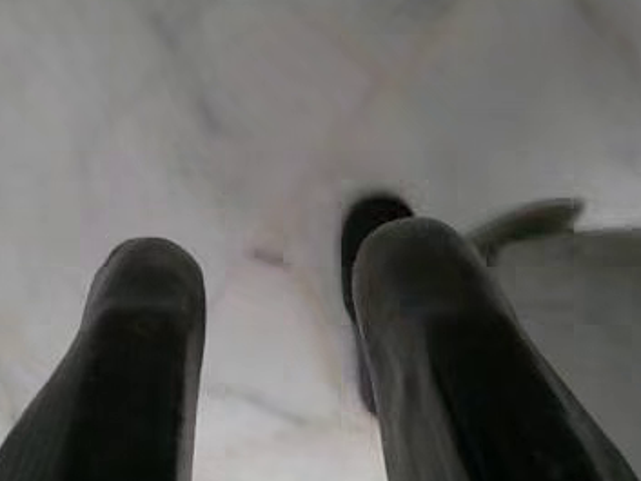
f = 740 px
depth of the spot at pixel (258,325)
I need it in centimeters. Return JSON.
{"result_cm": 64.3}
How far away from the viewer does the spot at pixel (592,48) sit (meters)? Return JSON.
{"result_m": 0.653}
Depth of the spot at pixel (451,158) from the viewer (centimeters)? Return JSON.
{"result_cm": 64.5}
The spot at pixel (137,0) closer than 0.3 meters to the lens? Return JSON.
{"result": false}
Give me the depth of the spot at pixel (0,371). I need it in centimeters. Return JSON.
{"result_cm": 63.3}
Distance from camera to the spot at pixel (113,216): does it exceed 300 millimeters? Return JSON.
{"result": true}
